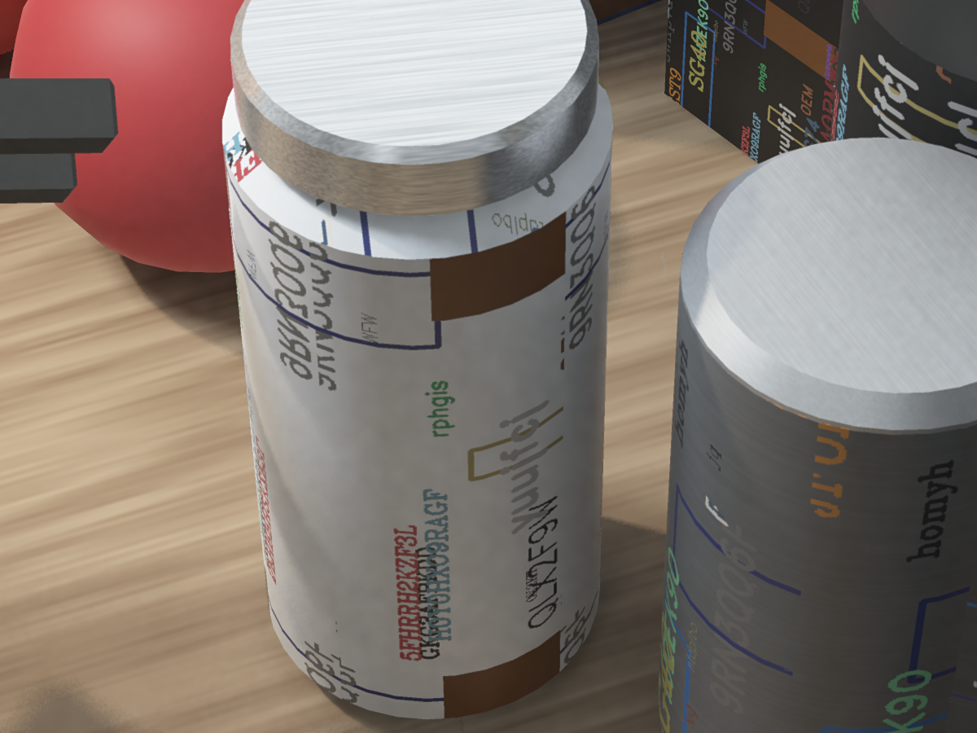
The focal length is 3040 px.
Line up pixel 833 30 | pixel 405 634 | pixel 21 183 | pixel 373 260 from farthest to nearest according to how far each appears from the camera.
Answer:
pixel 833 30 > pixel 405 634 > pixel 21 183 > pixel 373 260

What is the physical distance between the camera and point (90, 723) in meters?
0.576

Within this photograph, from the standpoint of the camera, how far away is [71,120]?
1.601 feet

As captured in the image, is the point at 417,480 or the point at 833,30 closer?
the point at 417,480

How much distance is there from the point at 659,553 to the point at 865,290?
0.439 feet

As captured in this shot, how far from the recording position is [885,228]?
1.612 ft

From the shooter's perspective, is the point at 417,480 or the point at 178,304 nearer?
the point at 417,480

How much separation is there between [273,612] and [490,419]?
8.8 centimetres

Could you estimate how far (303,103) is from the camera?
47.6cm

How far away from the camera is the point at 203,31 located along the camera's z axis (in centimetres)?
60.5

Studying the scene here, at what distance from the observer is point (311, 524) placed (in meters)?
0.539

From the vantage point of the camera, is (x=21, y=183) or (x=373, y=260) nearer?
(x=373, y=260)

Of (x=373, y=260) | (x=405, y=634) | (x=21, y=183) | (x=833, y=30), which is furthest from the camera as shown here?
(x=833, y=30)

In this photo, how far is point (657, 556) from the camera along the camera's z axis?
0.603 m

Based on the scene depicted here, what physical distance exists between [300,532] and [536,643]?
0.051 metres

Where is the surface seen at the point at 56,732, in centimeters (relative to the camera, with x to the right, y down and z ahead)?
(-8.2, 6.9, 57.5)

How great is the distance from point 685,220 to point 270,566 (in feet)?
0.487

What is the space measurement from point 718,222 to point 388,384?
61 mm

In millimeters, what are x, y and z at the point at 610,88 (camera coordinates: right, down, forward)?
(28, -64, 698)

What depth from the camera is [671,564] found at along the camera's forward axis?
1.748 ft

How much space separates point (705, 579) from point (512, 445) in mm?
40

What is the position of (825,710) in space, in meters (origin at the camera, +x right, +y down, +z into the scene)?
(0.058, 0.059, 0.520)

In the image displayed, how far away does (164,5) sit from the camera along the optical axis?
1.990 feet
